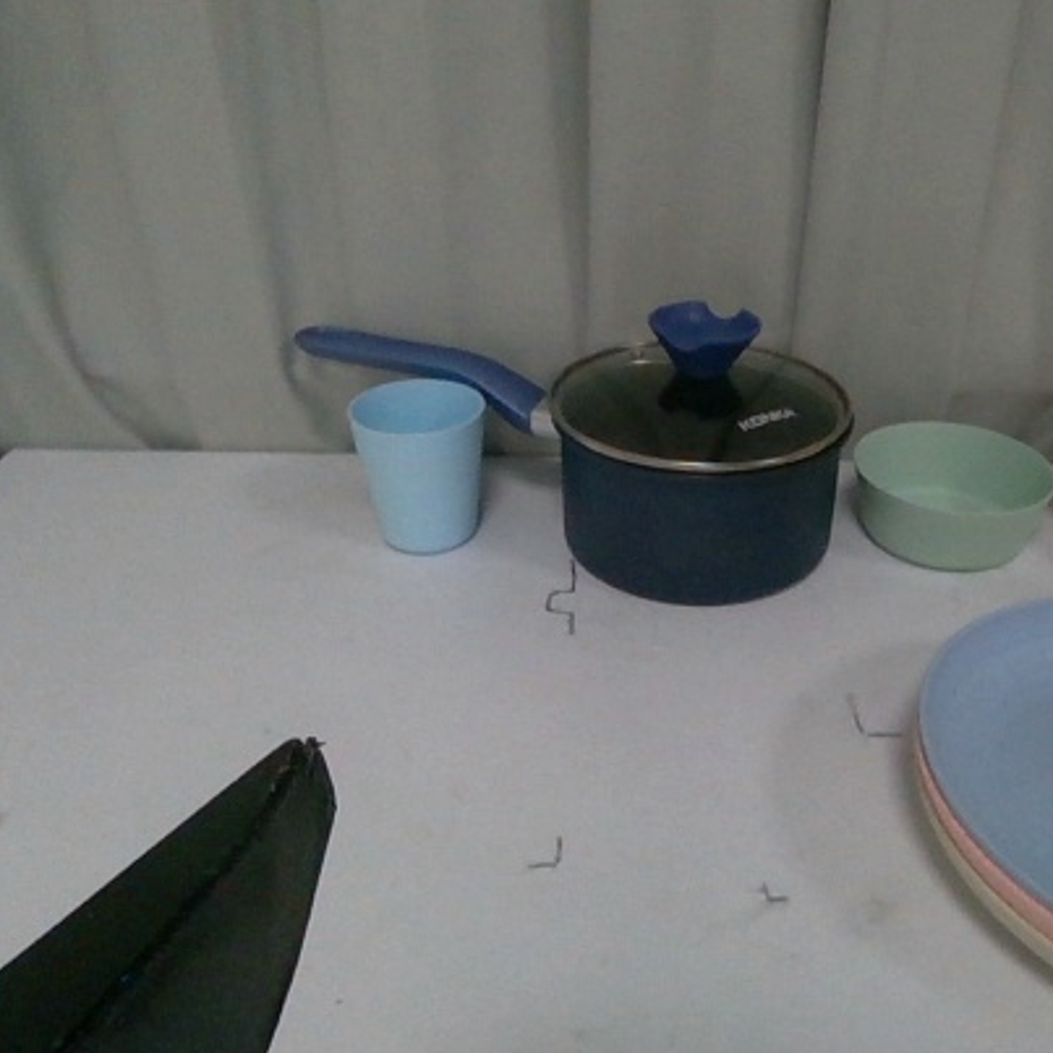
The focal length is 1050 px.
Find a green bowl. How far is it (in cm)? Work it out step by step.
Pixel: (970, 476)
Edge pixels: (858, 497), (1051, 497)
Size in pixels = 1051 − 858 = 193 px
Physical size ≈ 11.1 cm
Distance = focal length × physical size ÷ size in pixels = 1050 × 11.1 ÷ 193 = 60.4 cm
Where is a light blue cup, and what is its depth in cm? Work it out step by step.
Pixel: (414, 424)
Edge pixels: (416, 380), (416, 552)
Size in pixels = 552 − 380 = 172 px
Physical size ≈ 10.2 cm
Distance = focal length × physical size ÷ size in pixels = 1050 × 10.2 ÷ 172 = 62.3 cm
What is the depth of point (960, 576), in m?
0.606
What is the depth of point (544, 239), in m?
0.609
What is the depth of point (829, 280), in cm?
62.2
